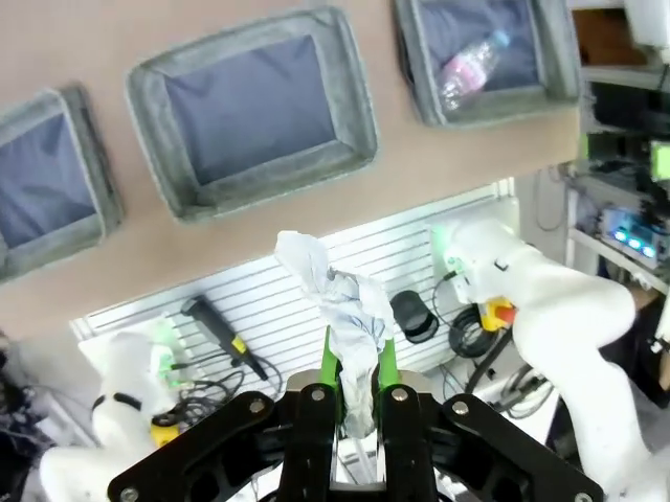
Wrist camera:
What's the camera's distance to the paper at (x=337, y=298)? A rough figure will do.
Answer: Depth: 0.13 metres.
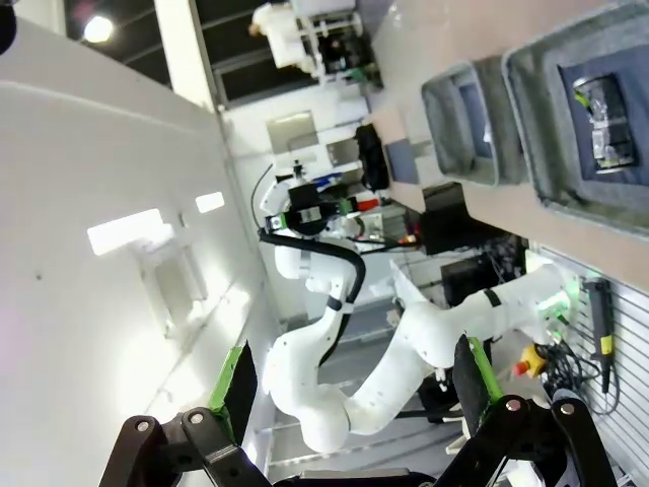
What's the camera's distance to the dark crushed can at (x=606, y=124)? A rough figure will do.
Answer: Depth: 0.30 metres.
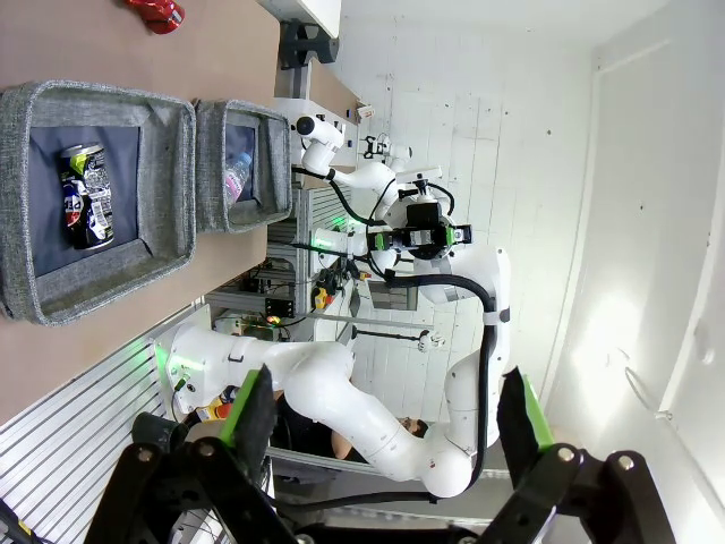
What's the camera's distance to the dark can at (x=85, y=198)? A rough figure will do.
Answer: Depth: 0.36 metres.
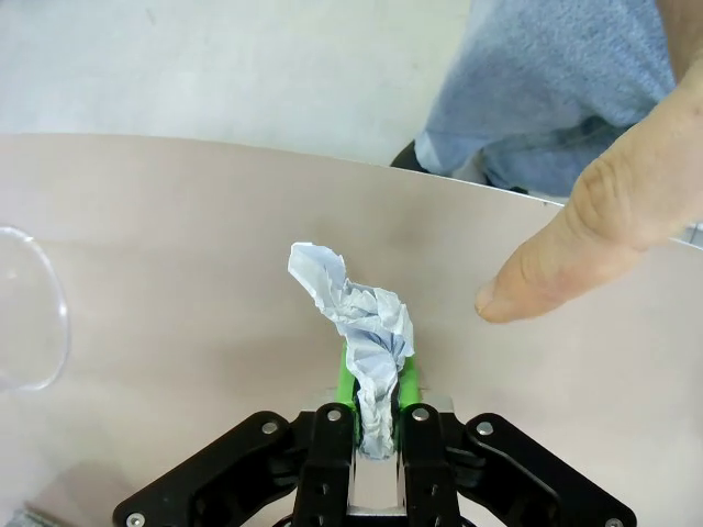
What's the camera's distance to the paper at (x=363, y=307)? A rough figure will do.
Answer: Depth: 0.13 metres.
